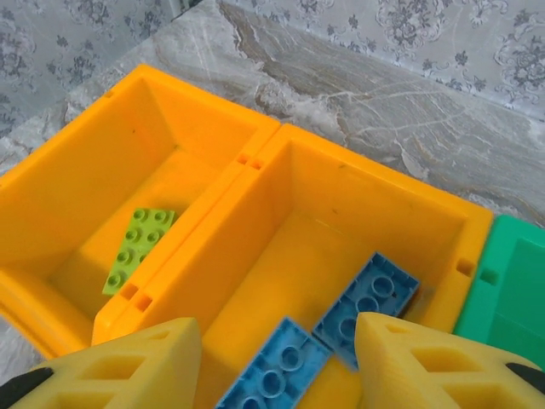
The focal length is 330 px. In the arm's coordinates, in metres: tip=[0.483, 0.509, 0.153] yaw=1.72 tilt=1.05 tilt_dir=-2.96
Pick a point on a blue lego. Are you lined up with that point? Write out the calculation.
Blue lego: at (283, 371)
Spot straight below the gripper: (291, 378)
Offset right in the picture ≈ -0.004 m
Offset up in the picture ≈ 0.004 m
Picture right, in the arm's axes = (cos(yaw), sin(yaw)) = (cos(1.72), sin(1.72)) = (-0.149, 0.989)
Picture up, in the arm's axes = (-sin(yaw), cos(yaw)) = (-0.989, -0.149)
Move = offset right * picture right + offset up * picture up = -0.004 * (-0.149, 0.989) + 0.004 * (-0.989, -0.149) = (-0.003, -0.005) m
Target = tip + move = (0.483, 0.509) + (-0.003, -0.005) = (0.480, 0.504) m
Length of the move = sqrt((-0.003)^2 + (-0.005)^2) = 0.006 m
Lined up (within 0.02 m)? 0.006 < 0.02, so yes
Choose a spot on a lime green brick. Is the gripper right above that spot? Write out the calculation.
Lime green brick: at (148, 226)
Spot straight below the gripper: (291, 378)
Offset right in the picture ≈ -0.094 m
Offset up in the picture ≈ 0.098 m
Picture right, in the arm's axes = (cos(yaw), sin(yaw)) = (cos(1.72), sin(1.72)) = (-0.149, 0.989)
Picture up, in the arm's axes = (-sin(yaw), cos(yaw)) = (-0.989, -0.149)
Move = offset right * picture right + offset up * picture up = -0.094 * (-0.149, 0.989) + 0.098 * (-0.989, -0.149) = (-0.083, -0.108) m
Target = tip + move = (0.483, 0.509) + (-0.083, -0.108) = (0.400, 0.401) m
Length of the move = sqrt((-0.083)^2 + (-0.108)^2) = 0.136 m
Lined up (within 0.02 m)? 0.136 >= 0.02, so no
